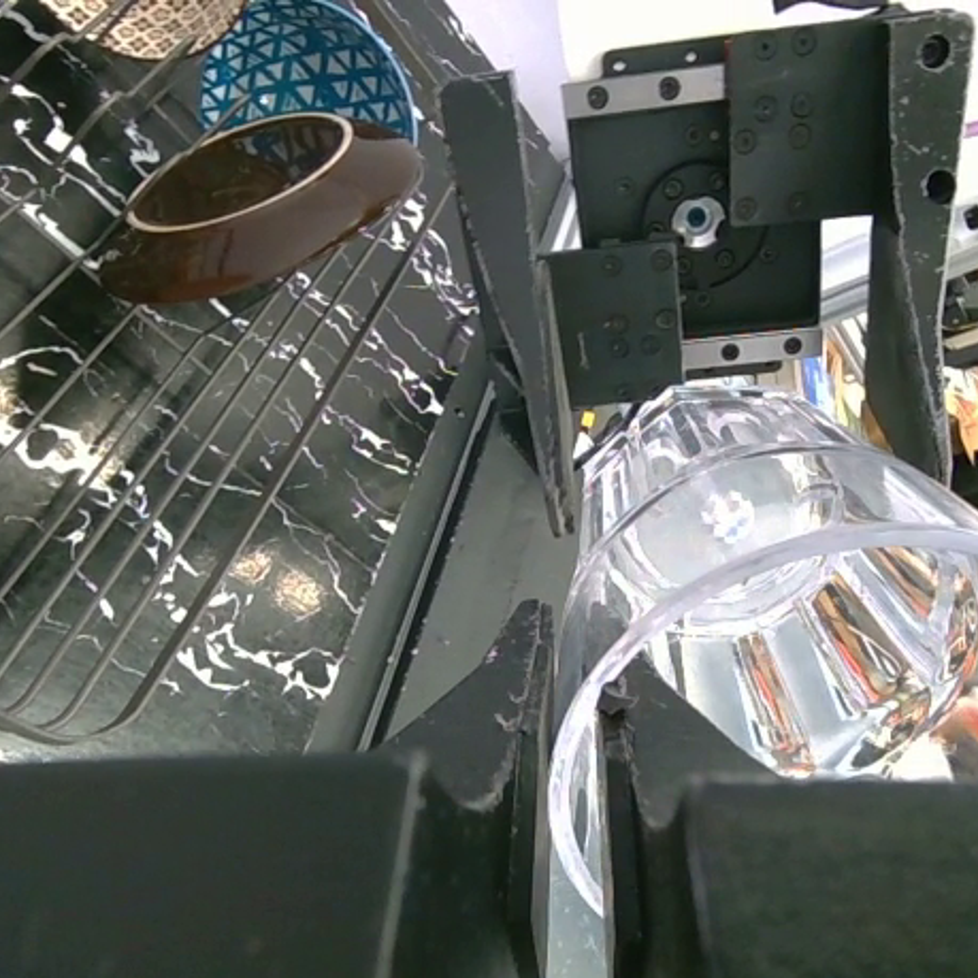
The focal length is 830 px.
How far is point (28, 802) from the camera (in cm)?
3.3
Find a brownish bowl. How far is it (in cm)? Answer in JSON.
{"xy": [216, 218], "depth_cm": 34.5}
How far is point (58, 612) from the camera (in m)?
0.352
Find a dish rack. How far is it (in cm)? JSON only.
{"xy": [154, 495], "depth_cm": 39.9}
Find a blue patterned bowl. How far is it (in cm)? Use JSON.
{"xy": [297, 54], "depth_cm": 41.6}
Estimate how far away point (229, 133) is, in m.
0.401
